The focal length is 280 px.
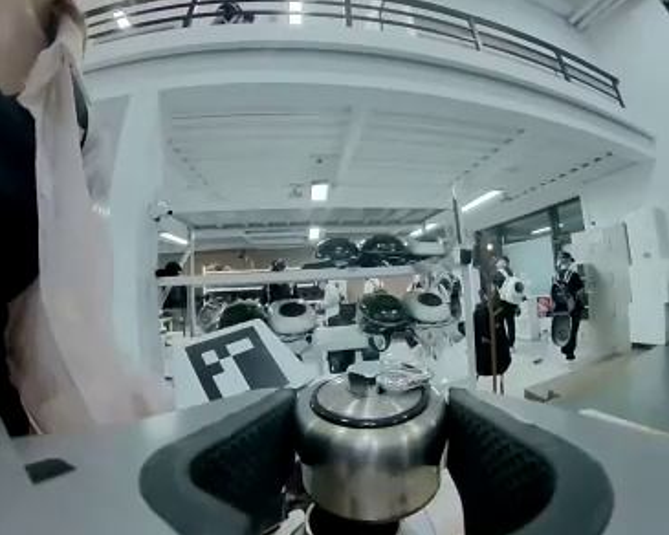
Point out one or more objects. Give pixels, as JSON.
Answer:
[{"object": "lid", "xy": [367, 451]}]

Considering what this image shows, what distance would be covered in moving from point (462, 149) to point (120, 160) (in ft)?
11.225

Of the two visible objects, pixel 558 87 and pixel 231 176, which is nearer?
pixel 558 87

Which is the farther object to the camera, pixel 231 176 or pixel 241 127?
pixel 231 176

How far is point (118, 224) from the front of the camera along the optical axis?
56.36 inches

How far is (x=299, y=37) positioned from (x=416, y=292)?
1.964 metres

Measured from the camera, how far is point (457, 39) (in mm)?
2065

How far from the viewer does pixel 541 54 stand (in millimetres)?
2133

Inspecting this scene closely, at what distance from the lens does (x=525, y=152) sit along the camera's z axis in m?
2.942

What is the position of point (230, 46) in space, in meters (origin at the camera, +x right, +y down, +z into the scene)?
(-0.752, -1.473, 1.530)

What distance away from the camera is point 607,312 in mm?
2628

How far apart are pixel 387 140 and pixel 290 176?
1.496 metres

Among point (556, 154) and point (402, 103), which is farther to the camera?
point (556, 154)

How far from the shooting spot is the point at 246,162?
3267mm

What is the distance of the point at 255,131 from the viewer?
258.8cm

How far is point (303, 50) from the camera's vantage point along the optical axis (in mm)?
1626

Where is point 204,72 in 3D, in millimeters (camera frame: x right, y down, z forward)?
(-912, -1287, 1558)

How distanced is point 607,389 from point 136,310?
3.639m
